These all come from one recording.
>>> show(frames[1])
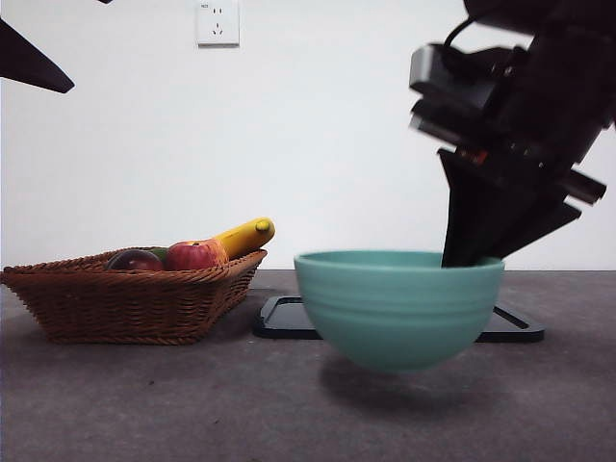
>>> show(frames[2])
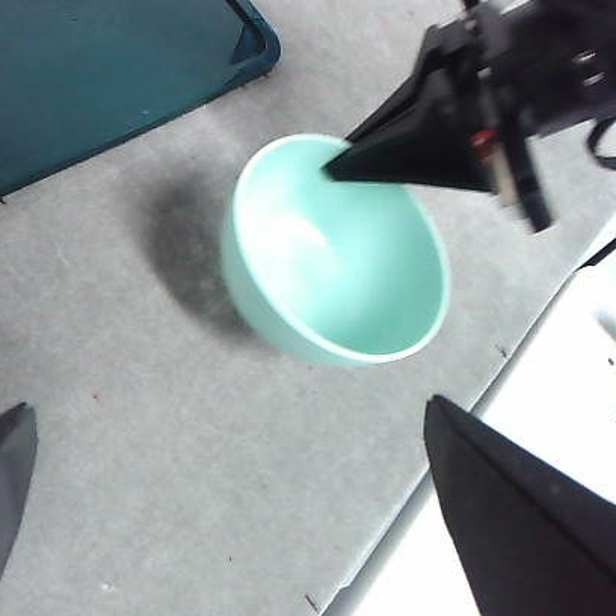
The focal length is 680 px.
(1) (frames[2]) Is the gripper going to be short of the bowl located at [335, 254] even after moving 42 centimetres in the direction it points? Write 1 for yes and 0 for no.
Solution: 0
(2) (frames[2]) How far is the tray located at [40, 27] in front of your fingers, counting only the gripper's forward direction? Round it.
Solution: Along where the gripper points, the separation between its tips and the tray located at [40, 27] is 32 centimetres.
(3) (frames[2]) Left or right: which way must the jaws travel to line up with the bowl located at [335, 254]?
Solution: In the photo, the bowl located at [335, 254] is found to the right of the gripper.
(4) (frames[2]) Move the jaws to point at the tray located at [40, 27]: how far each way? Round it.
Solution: The end effector points straight at the tray located at [40, 27] after shifting 11 centimetres left and 5 centimetres up.
